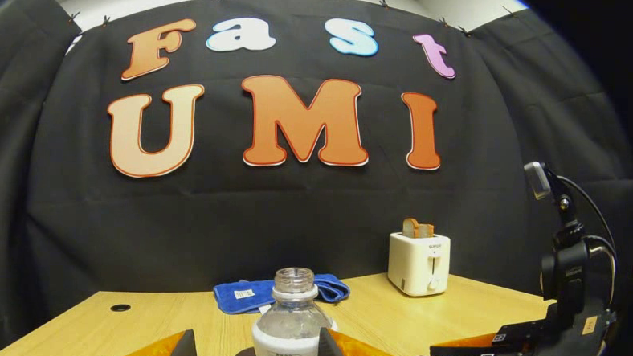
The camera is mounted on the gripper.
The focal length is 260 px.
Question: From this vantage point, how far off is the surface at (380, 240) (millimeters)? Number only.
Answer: 777

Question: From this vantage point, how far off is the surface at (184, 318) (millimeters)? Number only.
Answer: 411

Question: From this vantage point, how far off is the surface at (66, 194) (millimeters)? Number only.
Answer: 473

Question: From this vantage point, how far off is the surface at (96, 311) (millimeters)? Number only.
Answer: 351

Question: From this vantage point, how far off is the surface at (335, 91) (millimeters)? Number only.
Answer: 748

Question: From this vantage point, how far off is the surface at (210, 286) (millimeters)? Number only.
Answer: 610

